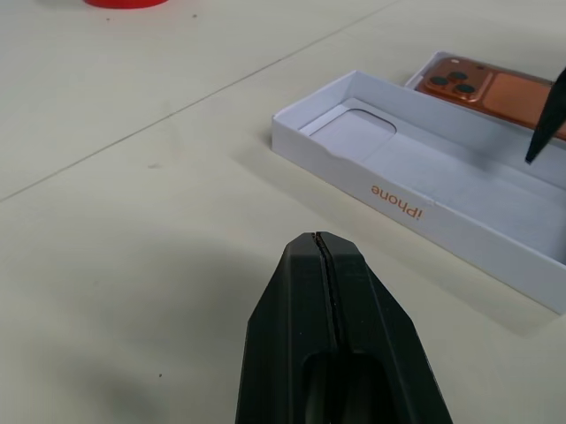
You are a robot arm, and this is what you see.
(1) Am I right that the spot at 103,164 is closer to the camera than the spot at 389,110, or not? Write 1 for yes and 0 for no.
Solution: 1
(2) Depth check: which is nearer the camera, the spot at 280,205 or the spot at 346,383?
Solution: The spot at 346,383
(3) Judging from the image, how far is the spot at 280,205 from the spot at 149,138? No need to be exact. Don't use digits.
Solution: Eleven centimetres
